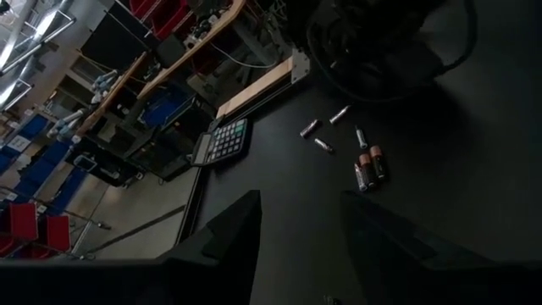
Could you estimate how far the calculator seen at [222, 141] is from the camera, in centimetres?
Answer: 68.7 cm
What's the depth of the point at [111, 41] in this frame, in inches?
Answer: 151.9 in
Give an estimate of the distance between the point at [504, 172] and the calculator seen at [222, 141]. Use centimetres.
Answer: 55.2 cm
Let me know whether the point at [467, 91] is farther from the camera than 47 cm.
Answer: No
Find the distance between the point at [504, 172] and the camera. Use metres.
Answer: 0.267 m
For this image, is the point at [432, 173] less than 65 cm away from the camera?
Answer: Yes
